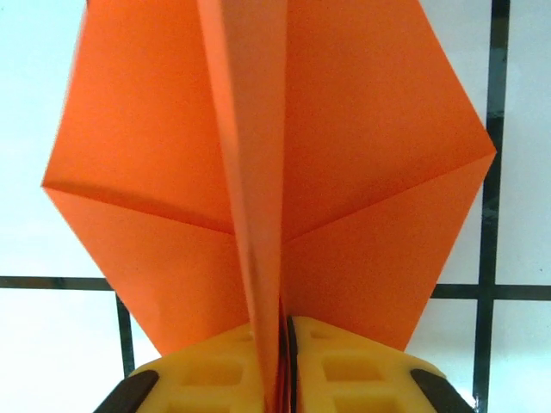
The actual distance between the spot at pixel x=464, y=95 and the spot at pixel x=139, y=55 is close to 7 cm.
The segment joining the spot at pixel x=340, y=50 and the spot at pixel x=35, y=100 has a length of 8 cm.
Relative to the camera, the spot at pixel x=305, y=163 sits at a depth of 7 cm.
